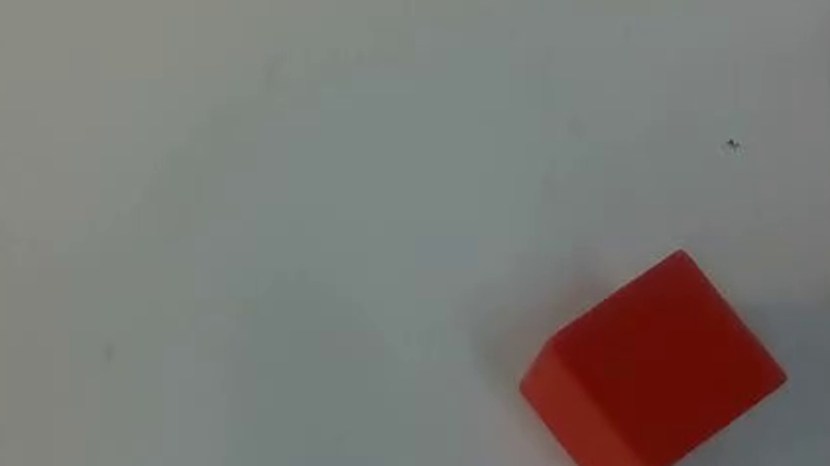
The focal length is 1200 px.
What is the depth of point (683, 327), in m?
0.33
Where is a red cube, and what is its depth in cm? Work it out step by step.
Pixel: (657, 368)
Edge pixels: (559, 440), (733, 311)
Size in pixels = sqrt((733 - 559)^2 + (440 - 311)^2) = 217 px
Real size ≈ 6.3 cm
Depth = focal length * real size / size in pixels = 1200 * 6.3 / 217 = 34.8 cm
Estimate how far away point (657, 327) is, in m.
0.33
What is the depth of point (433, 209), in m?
0.39
